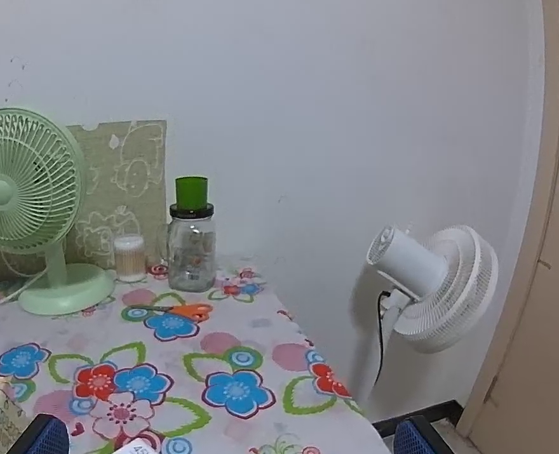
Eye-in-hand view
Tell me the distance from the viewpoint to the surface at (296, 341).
515 millimeters
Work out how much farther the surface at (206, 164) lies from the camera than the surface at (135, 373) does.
316 millimeters
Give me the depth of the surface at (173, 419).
347 millimeters
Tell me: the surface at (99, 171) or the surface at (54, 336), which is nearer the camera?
the surface at (54, 336)
